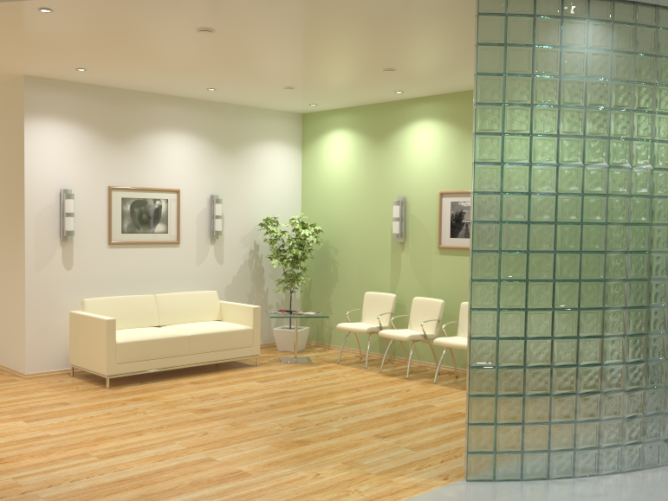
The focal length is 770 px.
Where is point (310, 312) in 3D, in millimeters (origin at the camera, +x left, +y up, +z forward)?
(299, -794, 9760)

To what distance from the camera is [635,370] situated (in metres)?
5.62

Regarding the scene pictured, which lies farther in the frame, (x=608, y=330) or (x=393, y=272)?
(x=393, y=272)

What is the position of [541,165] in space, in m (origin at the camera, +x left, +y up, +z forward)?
(-1.41, 0.58, 5.31)

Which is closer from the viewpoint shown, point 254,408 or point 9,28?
point 9,28

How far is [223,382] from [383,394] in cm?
178

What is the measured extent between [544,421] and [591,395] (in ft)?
1.31

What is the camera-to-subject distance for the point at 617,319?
18.2ft

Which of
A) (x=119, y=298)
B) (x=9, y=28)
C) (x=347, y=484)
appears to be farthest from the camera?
(x=119, y=298)

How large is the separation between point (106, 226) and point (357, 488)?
5197mm

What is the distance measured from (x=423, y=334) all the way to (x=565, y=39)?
4.42m

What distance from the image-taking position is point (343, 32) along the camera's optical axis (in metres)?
6.36

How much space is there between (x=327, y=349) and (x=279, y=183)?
96.5 inches

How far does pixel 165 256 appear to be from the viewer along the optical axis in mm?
9643

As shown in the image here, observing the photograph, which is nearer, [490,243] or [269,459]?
[490,243]

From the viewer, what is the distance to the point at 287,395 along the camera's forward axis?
784 cm

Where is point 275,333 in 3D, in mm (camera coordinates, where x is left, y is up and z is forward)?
(808, -1139, 10477)

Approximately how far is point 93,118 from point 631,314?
20.6 feet

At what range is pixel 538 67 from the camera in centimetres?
528

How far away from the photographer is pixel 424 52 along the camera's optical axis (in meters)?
7.09

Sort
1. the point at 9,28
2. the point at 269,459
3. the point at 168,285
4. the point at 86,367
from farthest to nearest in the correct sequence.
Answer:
the point at 168,285 → the point at 86,367 → the point at 9,28 → the point at 269,459

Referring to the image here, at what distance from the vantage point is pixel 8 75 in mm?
8360

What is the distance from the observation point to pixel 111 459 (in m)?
5.65
